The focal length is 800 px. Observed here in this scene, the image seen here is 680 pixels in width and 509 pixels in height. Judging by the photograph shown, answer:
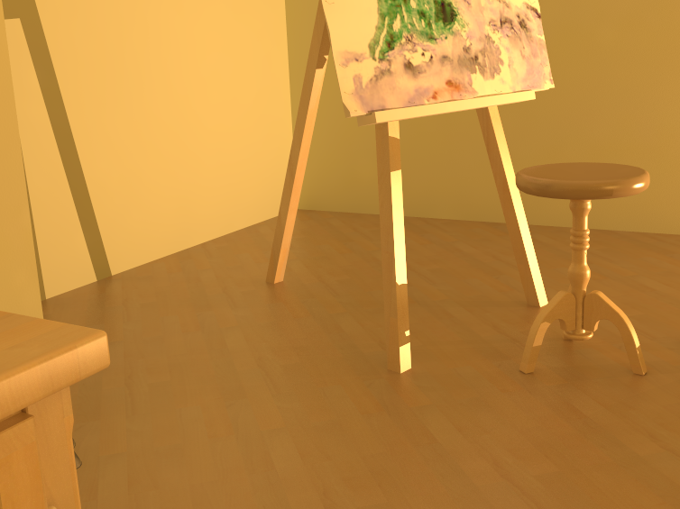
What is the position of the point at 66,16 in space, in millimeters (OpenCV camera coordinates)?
(-1088, -946, 3103)

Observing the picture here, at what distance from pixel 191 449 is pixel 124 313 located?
1146 millimetres

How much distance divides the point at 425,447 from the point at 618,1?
2.55 metres

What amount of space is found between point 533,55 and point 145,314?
5.42 ft

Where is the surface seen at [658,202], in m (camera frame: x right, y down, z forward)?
(1.46, -0.24, 3.73)

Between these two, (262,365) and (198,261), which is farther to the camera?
(198,261)

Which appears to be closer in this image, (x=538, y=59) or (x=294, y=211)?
(x=538, y=59)

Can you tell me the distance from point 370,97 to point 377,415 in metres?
0.84

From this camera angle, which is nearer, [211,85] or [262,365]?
[262,365]

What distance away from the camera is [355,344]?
2537 mm

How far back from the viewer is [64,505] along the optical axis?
59 cm

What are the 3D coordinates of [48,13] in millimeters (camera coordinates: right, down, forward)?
(-1133, -938, 3027)

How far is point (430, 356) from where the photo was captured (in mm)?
2417

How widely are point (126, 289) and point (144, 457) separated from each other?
1.46 metres

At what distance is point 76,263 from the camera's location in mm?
3271

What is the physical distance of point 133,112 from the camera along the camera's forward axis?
348cm

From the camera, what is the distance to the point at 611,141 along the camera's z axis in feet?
12.3

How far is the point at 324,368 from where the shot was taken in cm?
236

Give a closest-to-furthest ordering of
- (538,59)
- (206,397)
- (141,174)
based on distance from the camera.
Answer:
1. (206,397)
2. (538,59)
3. (141,174)

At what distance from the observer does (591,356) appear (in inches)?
93.4

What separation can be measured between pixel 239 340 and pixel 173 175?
4.55ft

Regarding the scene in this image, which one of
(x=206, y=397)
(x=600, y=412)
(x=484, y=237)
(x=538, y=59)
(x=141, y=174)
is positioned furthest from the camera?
(x=484, y=237)

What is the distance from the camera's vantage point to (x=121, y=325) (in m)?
2.80
